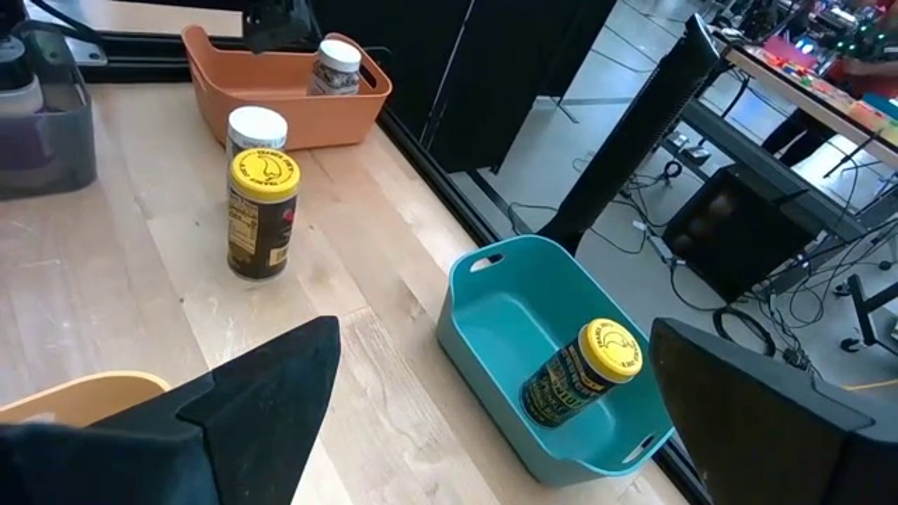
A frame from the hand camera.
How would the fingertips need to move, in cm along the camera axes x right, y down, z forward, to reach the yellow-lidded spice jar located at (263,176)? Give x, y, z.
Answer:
(-14.9, -7.6, 22.1)
